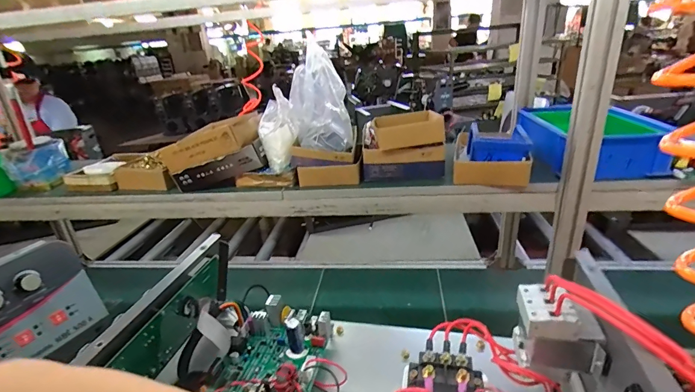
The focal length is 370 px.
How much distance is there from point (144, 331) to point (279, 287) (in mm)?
838

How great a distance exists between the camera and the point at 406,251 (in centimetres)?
144.3

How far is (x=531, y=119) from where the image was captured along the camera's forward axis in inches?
35.24

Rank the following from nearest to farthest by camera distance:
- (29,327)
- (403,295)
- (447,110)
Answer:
(29,327) < (403,295) < (447,110)

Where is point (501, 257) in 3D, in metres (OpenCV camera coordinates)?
(0.473, 0.189, 1.131)

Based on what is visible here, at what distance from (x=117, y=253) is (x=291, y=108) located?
48.26 inches

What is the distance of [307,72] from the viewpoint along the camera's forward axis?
0.728 m

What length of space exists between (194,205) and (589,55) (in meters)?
0.804

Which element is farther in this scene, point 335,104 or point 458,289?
point 458,289

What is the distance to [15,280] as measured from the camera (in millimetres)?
461

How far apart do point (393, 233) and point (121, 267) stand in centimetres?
104.8

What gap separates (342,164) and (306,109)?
13.7cm

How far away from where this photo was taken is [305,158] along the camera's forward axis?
2.532ft

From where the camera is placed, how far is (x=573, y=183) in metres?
0.672

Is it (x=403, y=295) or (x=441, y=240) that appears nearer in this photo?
(x=403, y=295)

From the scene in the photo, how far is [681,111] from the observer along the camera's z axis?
1.208 metres

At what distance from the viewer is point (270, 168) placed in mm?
809

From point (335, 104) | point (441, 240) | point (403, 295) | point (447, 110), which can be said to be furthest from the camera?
point (447, 110)

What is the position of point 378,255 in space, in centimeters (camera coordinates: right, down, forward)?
(12.3, 23.6, 146.7)

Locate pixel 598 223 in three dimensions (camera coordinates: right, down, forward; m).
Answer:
(0.927, 0.101, 1.364)

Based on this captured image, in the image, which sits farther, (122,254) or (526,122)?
(122,254)

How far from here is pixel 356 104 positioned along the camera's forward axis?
1454 mm

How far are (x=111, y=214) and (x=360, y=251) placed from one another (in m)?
0.859
